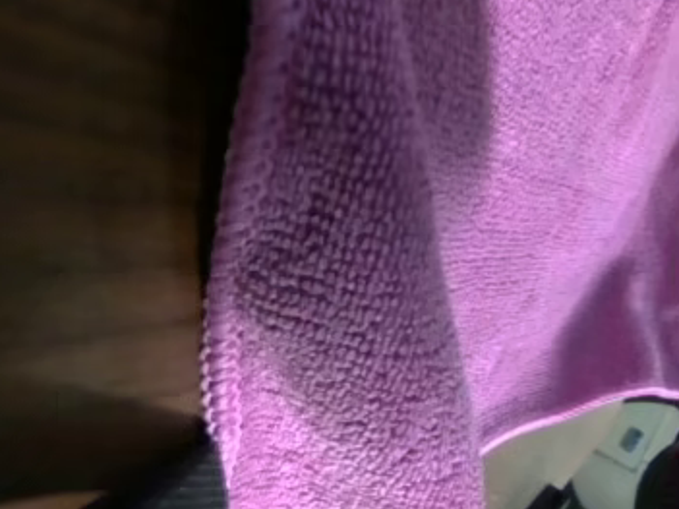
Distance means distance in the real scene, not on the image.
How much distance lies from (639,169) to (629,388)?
0.088 metres

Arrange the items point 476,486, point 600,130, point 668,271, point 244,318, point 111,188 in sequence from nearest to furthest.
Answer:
point 111,188
point 244,318
point 476,486
point 600,130
point 668,271

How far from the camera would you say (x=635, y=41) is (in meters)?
0.158

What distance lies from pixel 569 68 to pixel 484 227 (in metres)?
0.041

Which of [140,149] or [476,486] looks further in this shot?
[476,486]

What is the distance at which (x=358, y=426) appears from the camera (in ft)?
0.321

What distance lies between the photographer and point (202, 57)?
0.223 ft

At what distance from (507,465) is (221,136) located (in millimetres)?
292

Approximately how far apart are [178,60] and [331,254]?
3.1cm

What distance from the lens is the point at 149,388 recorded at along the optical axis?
3.30 inches

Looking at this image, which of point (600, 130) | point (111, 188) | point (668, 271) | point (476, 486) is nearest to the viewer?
point (111, 188)

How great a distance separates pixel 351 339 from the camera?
9.0 centimetres

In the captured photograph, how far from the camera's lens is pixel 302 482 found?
0.105 m

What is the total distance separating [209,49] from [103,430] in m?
0.047

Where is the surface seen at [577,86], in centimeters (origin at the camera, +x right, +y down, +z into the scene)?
(5.7, -4.0, 14.3)

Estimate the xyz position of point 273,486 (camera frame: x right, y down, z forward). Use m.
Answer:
(-0.010, 0.038, 0.106)

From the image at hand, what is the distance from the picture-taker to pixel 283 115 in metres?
0.075

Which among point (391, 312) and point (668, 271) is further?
point (668, 271)

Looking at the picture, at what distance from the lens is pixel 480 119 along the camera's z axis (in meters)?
0.116

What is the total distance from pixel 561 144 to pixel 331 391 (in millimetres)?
94

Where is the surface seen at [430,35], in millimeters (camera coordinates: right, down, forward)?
(14, -33, 94)

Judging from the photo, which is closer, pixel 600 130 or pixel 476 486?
pixel 476 486

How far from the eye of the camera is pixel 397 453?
0.331 feet
